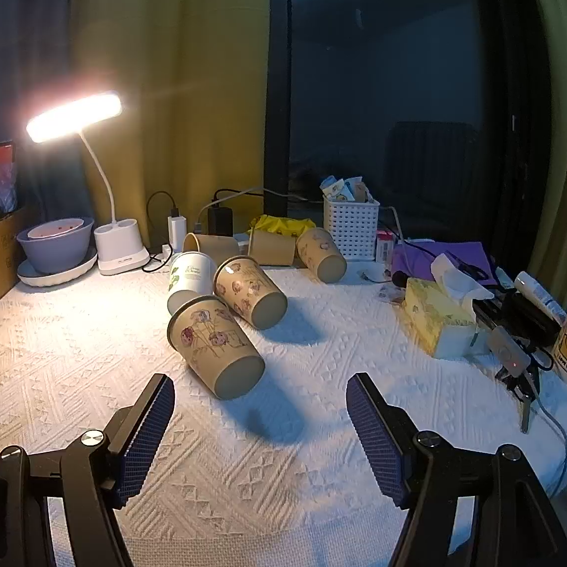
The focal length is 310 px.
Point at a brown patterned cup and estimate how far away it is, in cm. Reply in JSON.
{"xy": [205, 332], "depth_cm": 26.6}
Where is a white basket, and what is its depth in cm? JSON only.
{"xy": [351, 223], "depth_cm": 54.0}
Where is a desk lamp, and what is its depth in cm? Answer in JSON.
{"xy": [119, 245], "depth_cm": 54.5}
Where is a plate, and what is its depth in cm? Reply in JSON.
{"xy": [26, 272], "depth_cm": 46.3}
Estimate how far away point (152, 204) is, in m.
0.567
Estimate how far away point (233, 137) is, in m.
0.516
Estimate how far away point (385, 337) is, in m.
0.352
